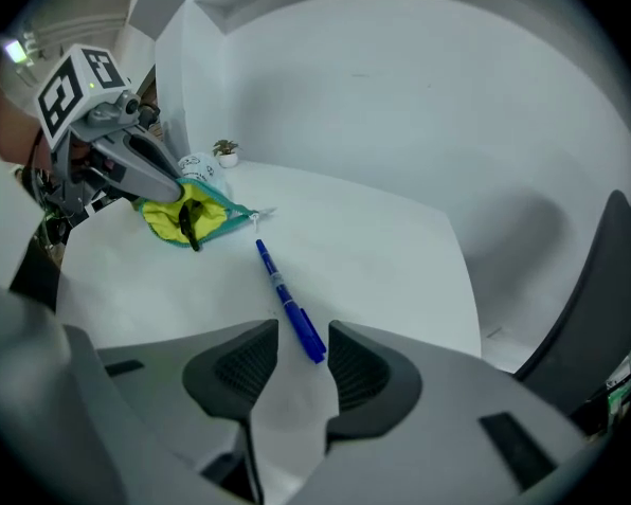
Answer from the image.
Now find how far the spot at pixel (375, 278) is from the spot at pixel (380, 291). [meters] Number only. 0.016
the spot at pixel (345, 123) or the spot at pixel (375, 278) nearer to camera spot at pixel (375, 278)
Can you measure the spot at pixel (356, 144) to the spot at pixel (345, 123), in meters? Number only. 0.069
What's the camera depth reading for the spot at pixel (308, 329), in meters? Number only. 0.115
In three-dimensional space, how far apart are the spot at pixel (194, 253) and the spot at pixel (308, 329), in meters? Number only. 0.163
